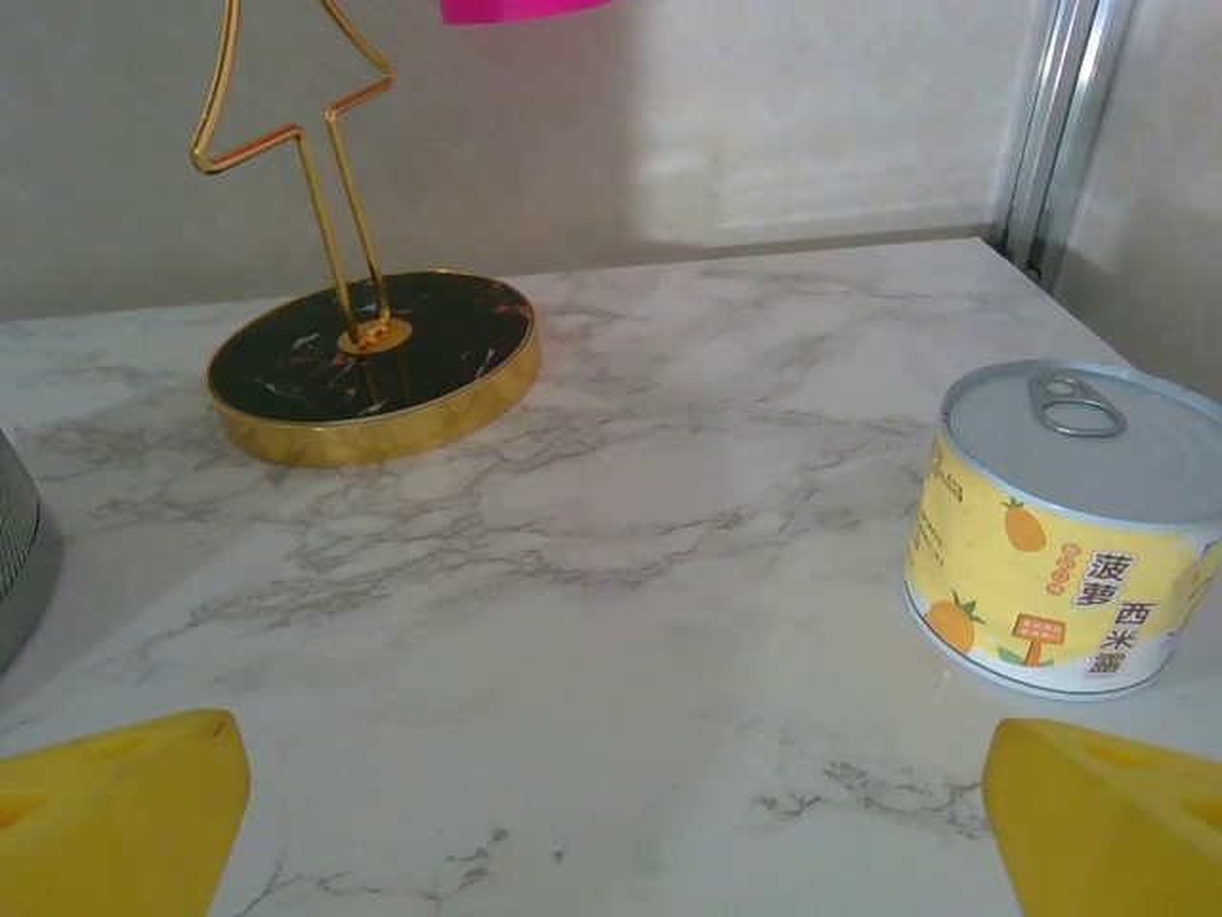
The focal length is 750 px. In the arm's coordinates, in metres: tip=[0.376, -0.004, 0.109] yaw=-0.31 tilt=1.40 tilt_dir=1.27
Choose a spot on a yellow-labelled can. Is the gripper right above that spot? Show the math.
Yellow-labelled can: at (1066, 543)
Going straight down, the gripper lands: below the image
Offset right in the image ≈ 0.102 m
Offset up in the image ≈ 0.077 m
Image right, in the arm's axes = (cos(yaw), sin(yaw)) = (cos(-0.31), sin(-0.31)) = (0.952, -0.305)
Image up, in the arm's axes = (-sin(yaw), cos(yaw)) = (0.305, 0.952)
Move = offset right · image right + offset up · image up = 0.102 · (0.952, -0.305) + 0.077 · (0.305, 0.952) = (0.121, 0.042) m
New position = tip + move = (0.376, -0.004) + (0.121, 0.042) = (0.497, 0.038) m
Length of the move = √(0.121² + 0.042²) = 0.128 m
Lined up (within 0.02 m)? 0.128 ≥ 0.02, so no
